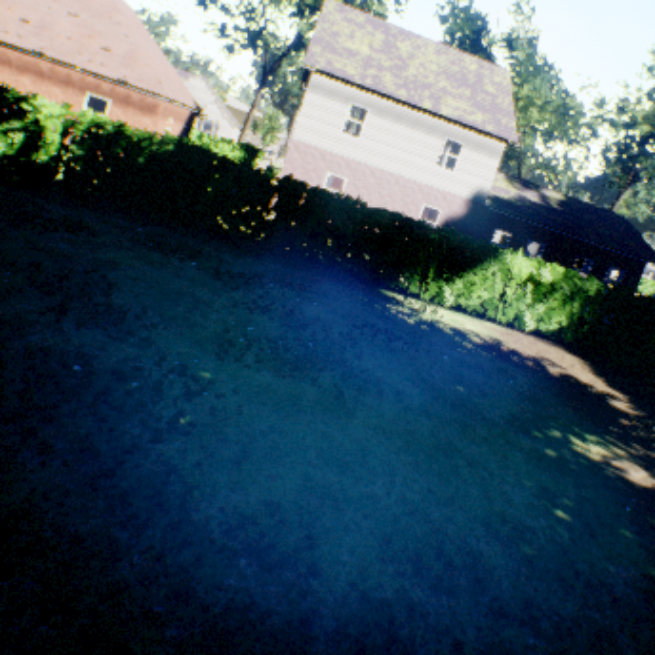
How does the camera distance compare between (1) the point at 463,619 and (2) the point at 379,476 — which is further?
(2) the point at 379,476

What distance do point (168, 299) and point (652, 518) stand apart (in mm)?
8012

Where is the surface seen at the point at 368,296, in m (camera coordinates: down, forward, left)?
(-0.89, 16.23, -1.15)

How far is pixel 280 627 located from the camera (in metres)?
4.43

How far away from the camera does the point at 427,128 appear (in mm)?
28728

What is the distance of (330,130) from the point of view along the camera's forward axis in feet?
93.7

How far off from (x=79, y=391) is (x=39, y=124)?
11.9 m

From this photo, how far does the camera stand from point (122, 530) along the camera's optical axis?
16.3ft

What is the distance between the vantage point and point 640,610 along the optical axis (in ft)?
18.7

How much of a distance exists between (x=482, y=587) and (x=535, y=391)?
7272 mm

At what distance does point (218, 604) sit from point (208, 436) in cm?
232

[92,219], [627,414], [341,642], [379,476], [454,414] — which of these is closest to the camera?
[341,642]

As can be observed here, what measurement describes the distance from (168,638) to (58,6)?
106ft

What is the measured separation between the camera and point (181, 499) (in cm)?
550

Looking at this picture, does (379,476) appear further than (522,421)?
No

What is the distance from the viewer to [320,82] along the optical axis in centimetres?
2791

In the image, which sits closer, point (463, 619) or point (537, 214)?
point (463, 619)

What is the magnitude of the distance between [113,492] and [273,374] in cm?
365

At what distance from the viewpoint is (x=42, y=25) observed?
91.6 ft

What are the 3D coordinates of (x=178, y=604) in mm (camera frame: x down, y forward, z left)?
(1764, 4404, 928)

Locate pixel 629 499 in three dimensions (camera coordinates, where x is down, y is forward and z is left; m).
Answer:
(2.32, 8.11, -4.11)

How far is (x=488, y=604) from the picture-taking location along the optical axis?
5214mm

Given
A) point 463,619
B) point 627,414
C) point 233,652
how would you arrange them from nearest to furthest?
point 233,652 → point 463,619 → point 627,414
